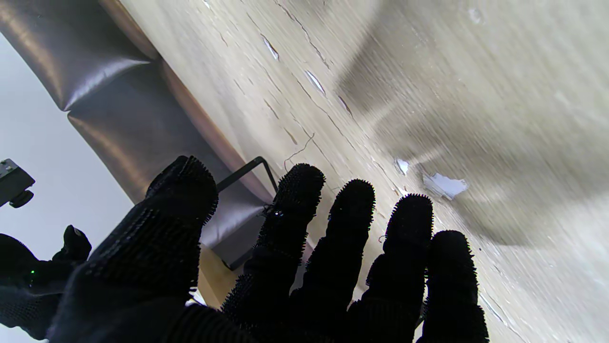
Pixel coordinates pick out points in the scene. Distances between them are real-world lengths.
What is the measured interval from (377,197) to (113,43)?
64.2cm

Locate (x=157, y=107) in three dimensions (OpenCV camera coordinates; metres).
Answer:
(-0.292, -0.154, 0.540)

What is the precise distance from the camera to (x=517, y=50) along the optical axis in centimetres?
6.9

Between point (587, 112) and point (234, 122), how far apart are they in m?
0.38

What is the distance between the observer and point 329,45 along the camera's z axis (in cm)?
12.6

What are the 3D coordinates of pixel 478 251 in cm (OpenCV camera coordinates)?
(9.3, 3.6, 13.3)

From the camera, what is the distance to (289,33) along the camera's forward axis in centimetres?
14.4

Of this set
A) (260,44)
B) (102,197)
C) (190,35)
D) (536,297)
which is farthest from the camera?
(102,197)

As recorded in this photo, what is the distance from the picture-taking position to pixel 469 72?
0.08 metres

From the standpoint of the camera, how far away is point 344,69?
129mm

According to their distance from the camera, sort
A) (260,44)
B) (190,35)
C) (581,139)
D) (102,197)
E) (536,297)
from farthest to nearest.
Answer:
(102,197), (190,35), (260,44), (536,297), (581,139)

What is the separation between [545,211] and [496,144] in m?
0.03

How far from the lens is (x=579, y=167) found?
0.243 ft

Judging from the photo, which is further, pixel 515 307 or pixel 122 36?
pixel 122 36

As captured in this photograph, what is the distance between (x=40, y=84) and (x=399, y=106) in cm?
70.0

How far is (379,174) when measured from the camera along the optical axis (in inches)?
6.42

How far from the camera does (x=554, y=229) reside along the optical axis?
0.304 feet

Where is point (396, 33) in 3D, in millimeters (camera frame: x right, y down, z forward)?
(36, -54, 95)

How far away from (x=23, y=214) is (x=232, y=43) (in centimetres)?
53.7

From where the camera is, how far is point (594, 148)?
6.8cm

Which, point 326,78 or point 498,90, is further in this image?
point 326,78

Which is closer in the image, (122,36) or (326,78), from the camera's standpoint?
(326,78)

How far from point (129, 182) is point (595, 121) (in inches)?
23.67
